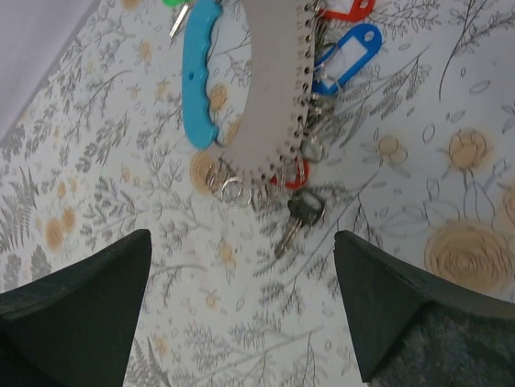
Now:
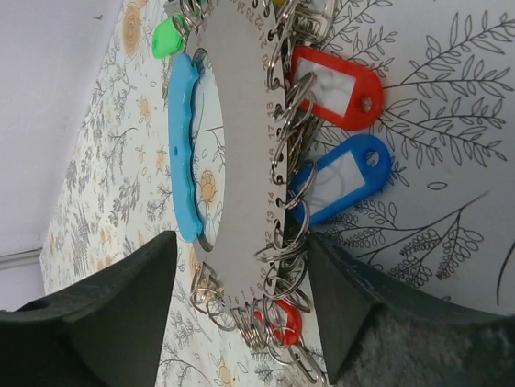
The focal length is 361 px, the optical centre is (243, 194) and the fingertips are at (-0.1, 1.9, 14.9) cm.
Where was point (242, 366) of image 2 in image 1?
[246, 234]
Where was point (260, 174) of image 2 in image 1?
[288, 58]
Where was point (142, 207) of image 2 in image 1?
[130, 139]
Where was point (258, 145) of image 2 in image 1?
[287, 40]
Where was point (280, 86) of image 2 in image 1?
out of view
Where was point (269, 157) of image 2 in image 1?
[299, 43]
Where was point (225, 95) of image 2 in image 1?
[254, 13]
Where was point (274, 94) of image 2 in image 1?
out of view
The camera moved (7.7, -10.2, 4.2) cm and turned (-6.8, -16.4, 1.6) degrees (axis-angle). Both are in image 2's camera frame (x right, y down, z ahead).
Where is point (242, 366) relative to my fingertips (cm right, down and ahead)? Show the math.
Match in image 1: (246, 234)
Lens distortion: small
With the camera's turn undone = (246, 234) rotated by (6.8, 16.4, -1.6) degrees = (353, 190)
Disparity in y = 190 - 366 = -176 px
Pixels from centre = 190 - 194 = -4 px
Depth = (focal length * move down - pixels from centre * move ahead) / disparity = (361 * (-10.2) - (-4) * 4.2) / (-176) = (-3682.2 - (-16.8)) / (-176) = -3665.4 / (-176) = 20.8 cm
Right of the camera = (x - centre x) * depth / focal length = (242 - 243) * 20.8 / 361 = -0.1 cm
Down from the camera = (y - centre y) * depth / focal length = (366 - 194) * 20.8 / 361 = 9.9 cm
From the fingertips = (right, down, depth) - fingertips = (-0.1, 9.9, 20.8) - (-0.1, 1.9, 14.9) = (0.0, 8.0, 5.9) cm
Is that point where the fingertips would close? no
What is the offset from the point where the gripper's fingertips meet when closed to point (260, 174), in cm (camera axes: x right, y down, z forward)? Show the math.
Match in image 1: (288, 58)
Lens distortion: small
With the camera's turn undone = (288, 58) rotated by (6.8, 16.4, -1.6) degrees = (401, -11)
Disparity in y = -11 - 174 = -185 px
Pixels from centre = -11 - 194 = -205 px
Depth = (focal length * move down - pixels from centre * move ahead) / disparity = (361 * (-10.2) - (-205) * 4.2) / (-185) = (-3682.2 - (-861)) / (-185) = -2821.2 / (-185) = 15.2 cm
Right of the camera = (x - centre x) * depth / focal length = (260 - 243) * 15.2 / 361 = 0.7 cm
Down from the camera = (y - centre y) * depth / focal length = (174 - 194) * 15.2 / 361 = -0.8 cm
From the fingertips = (right, down, depth) - fingertips = (0.7, -0.8, 15.2) - (-0.1, 1.9, 14.9) = (0.8, -2.7, 0.3) cm
Is that point where the fingertips would close? no
